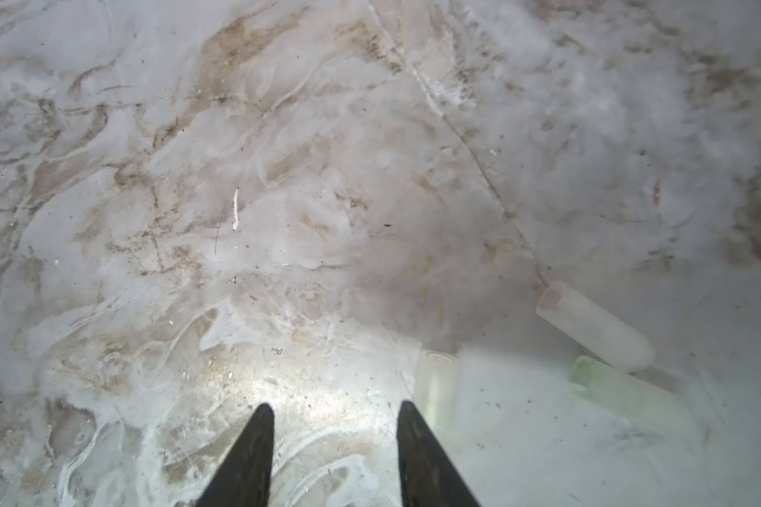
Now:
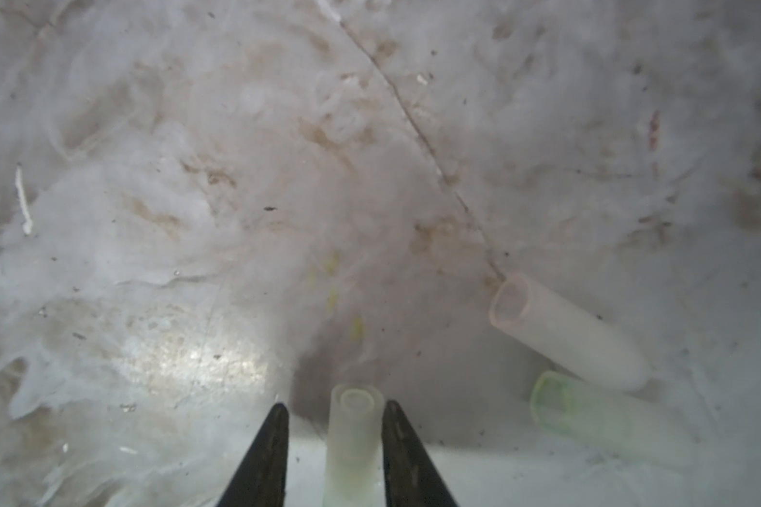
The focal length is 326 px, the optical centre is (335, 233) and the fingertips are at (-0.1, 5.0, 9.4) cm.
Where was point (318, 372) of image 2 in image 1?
[410, 340]
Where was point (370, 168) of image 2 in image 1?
[456, 204]
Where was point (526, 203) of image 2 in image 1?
[564, 234]
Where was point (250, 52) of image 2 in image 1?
[385, 131]
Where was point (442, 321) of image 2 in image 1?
[501, 312]
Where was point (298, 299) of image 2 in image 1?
[401, 286]
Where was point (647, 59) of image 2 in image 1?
[649, 146]
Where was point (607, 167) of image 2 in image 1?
[623, 214]
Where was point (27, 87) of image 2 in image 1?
[251, 144]
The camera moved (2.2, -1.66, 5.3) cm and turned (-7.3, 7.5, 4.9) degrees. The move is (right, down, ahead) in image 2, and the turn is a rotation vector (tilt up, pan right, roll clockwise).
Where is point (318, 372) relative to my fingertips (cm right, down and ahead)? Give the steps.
Match in image 1: (410, 340)
Lens distortion: small
Corrected for the turn = (410, 340) rotated by (7.3, -7.5, -4.9) degrees = (371, 289)
Disparity in y = 289 - 372 = -83 px
Pixels from centre = 289 - 233 = 56 px
Depth = (focal length × move down - pixels from centre × move ahead) / disparity = (326 × (-1.66) - 56 × 5.3) / (-83) = (-541.16 - 296.8) / (-83) = -837.96 / (-83) = 10.1 cm
Right of the camera ≈ -0.5 cm
Down from the camera ≈ 4.0 cm
Offset = (right, down, depth) - fingertips = (-0.5, 4.0, 10.1) - (-0.1, 5.0, 9.4) = (-0.4, -1.0, 0.7) cm
Would closing now pinch that exact spot? maybe
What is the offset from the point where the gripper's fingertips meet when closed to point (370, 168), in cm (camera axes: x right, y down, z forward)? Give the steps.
Match in image 1: (456, 204)
Lens distortion: small
Corrected for the turn = (456, 204) rotated by (7.3, -7.5, -4.9) degrees = (407, 155)
Disparity in x = 407 - 370 = 37 px
Pixels from centre = 407 - 335 = 72 px
Depth = (focal length × move right - pixels from centre × move ahead) / disparity = (326 × 2.2 - 72 × 5.3) / 37 = (717.2 - 381.6) / 37 = 335.6 / 37 = 9.1 cm
Right of the camera = (x - centre x) × depth / focal length = (370 - 335) × 9.1 / 326 = 1.0 cm
Down from the camera = (y - centre y) × depth / focal length = (168 - 233) × 9.1 / 326 = -1.8 cm
Offset = (right, down, depth) - fingertips = (1.0, -1.8, 9.1) - (-0.1, 5.0, 9.4) = (1.1, -6.8, -0.3) cm
Would closing now pinch that exact spot? no
